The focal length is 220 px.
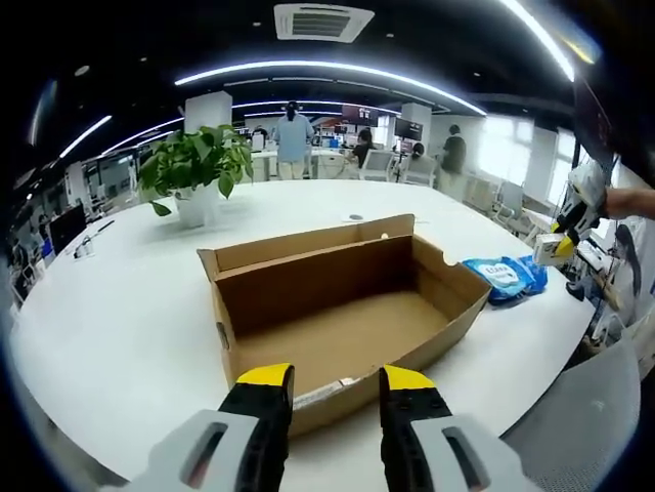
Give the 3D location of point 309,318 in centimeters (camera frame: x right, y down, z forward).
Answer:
(-3.8, 7.0, 28.5)

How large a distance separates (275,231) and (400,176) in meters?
2.930

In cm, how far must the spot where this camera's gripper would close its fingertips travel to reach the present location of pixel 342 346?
13.4

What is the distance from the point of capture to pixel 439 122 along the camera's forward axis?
417.5 cm

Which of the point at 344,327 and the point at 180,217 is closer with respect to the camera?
the point at 344,327

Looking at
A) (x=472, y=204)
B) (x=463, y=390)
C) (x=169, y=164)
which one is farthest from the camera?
(x=472, y=204)

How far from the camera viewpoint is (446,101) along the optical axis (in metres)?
3.399

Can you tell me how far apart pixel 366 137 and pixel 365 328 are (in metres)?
2.774

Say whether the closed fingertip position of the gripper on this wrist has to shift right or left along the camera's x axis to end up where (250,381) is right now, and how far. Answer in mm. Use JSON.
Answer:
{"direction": "left", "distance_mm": 38}

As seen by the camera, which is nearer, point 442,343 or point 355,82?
point 442,343

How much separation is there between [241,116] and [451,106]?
5561mm

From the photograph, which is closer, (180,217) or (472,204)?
(180,217)

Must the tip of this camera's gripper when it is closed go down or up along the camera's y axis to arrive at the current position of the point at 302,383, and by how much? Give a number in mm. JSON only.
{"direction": "down", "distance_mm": 75}

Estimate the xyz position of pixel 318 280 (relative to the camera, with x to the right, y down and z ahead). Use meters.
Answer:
(-0.024, 0.018, 0.275)

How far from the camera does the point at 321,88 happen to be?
3946 millimetres

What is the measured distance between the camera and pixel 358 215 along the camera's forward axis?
633 millimetres

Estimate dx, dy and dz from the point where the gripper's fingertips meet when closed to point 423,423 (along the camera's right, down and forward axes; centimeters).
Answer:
(3.3, 0.5, -6.8)

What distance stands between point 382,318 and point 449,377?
0.126 meters

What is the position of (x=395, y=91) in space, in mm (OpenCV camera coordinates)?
(1360, -4085, 3677)

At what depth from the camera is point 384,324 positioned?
0.929 ft

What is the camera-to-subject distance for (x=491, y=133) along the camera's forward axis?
302.2 cm

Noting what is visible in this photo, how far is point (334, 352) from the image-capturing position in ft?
0.795

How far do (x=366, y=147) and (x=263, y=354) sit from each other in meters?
2.704

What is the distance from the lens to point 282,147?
2366 millimetres

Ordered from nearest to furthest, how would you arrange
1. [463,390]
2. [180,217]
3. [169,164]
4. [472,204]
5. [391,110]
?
[463,390] → [169,164] → [180,217] → [472,204] → [391,110]

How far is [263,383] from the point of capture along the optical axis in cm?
8.5

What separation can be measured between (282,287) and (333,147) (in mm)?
5306
